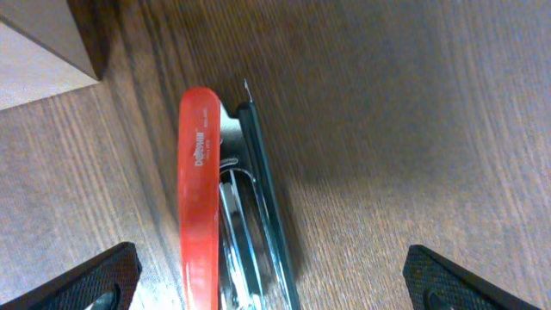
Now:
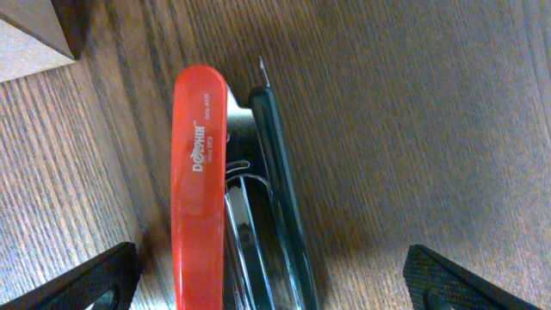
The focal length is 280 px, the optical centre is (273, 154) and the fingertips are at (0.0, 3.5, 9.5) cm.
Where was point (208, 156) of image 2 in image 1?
[206, 154]
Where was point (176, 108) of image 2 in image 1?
[182, 119]
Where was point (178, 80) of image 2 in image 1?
[183, 98]
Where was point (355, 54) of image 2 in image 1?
[319, 75]
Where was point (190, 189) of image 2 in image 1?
[193, 179]
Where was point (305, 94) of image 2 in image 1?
[280, 106]
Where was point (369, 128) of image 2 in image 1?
[331, 133]
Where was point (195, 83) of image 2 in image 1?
[196, 100]
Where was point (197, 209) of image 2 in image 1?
[198, 194]
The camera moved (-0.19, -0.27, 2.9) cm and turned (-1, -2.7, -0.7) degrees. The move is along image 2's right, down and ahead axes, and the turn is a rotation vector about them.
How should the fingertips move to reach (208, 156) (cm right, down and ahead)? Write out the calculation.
Same point in image 1: (206, 154)
Lens distortion: small
With the camera's turn undone = (206, 154) rotated by (1, 2.7, 0.7) degrees = (220, 148)
Parallax in x = 220 − 208 = 12 px
Pixels from centre = 220 − 273 = -53 px
Depth = (focal length × move right − pixels from centre × move ahead) / parallax = (280 × (-0.19) − (-53) × 2.9) / 12 = (-53.2 − (-153.7)) / 12 = 100.5 / 12 = 8.4 cm
Right of the camera = (x − centre x) × depth / focal length = (208 − 273) × 8.4 / 280 = -1.9 cm
Down from the camera = (y − centre y) × depth / focal length = (156 − 154) × 8.4 / 280 = 0.1 cm
Offset = (right, down, depth) − fingertips = (-1.9, 0.1, 8.4) − (0.0, 3.5, 9.5) = (-1.9, -3.4, -1.1) cm
Between the fingers? no
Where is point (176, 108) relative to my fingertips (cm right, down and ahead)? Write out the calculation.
Same point in image 1: (182, 119)
Lens distortion: small
With the camera's turn undone = (182, 119) rotated by (1, 2.7, 0.7) degrees = (197, 114)
Parallax in x = 197 − 176 = 21 px
Pixels from centre = 197 − 273 = -76 px
Depth = (focal length × move right − pixels from centre × move ahead) / parallax = (280 × (-0.19) − (-76) × 2.9) / 21 = (-53.2 − (-220.4)) / 21 = 167.2 / 21 = 8.0 cm
Right of the camera = (x − centre x) × depth / focal length = (176 − 273) × 8.0 / 280 = -2.8 cm
Down from the camera = (y − centre y) × depth / focal length = (108 − 154) × 8.0 / 280 = -1.3 cm
Offset = (right, down, depth) − fingertips = (-2.8, -1.3, 8.0) − (0.0, 3.5, 9.5) = (-2.8, -4.8, -1.5) cm
Between the fingers? no
